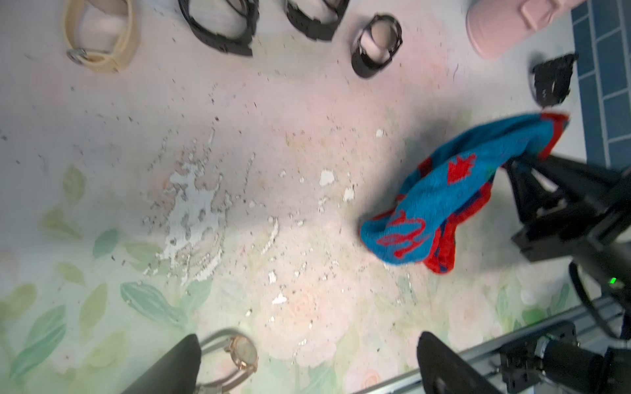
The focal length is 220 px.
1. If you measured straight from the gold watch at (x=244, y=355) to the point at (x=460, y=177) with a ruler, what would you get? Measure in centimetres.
The distance from the gold watch at (x=244, y=355) to the point at (x=460, y=177) is 27.9 cm.
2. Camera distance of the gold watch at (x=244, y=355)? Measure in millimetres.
The camera sees the gold watch at (x=244, y=355) at a depth of 225 mm.
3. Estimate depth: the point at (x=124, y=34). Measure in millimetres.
The point at (x=124, y=34) sits 197 mm from the camera.
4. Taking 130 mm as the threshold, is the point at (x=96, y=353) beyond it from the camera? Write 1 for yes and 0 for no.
1
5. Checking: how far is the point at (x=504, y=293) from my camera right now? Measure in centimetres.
The camera sees the point at (x=504, y=293) at a depth of 36.4 cm.
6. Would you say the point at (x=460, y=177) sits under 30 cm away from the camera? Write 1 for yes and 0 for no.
1
